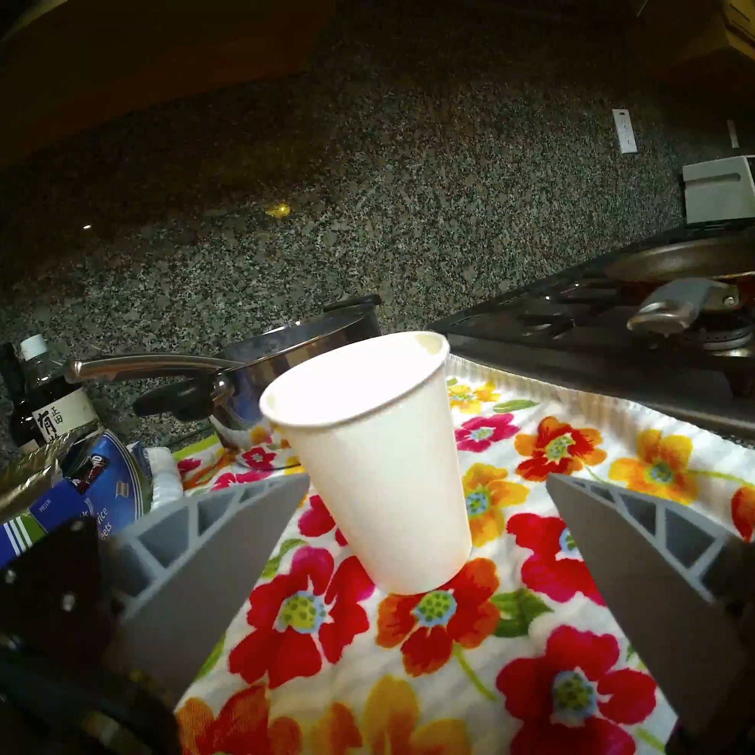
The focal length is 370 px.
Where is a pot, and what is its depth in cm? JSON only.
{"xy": [225, 386], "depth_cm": 28.4}
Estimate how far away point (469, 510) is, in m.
0.214
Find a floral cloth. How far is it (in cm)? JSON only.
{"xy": [509, 659], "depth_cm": 12.6}
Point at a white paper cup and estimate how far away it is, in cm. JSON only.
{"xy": [364, 410], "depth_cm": 11.9}
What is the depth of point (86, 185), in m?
0.387
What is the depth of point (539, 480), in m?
0.219
